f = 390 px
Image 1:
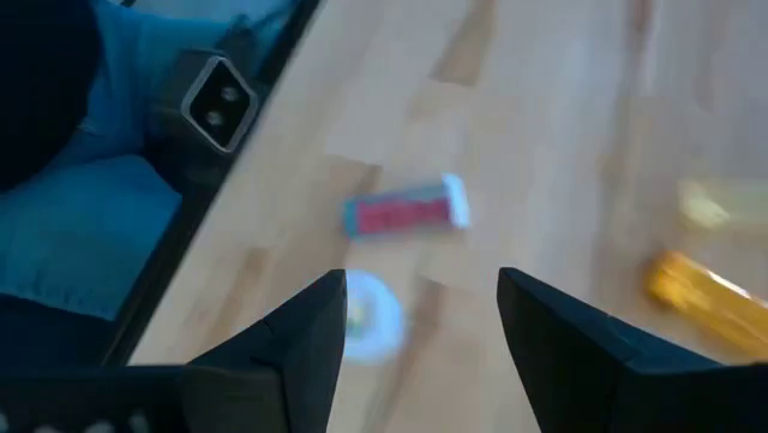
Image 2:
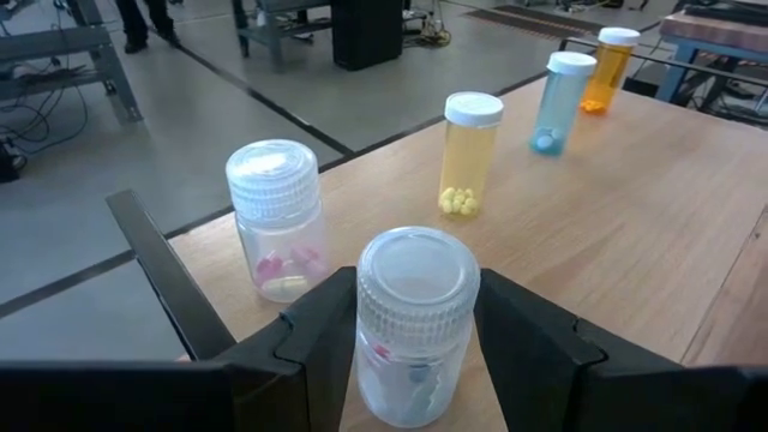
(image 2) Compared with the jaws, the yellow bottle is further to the right in the image.
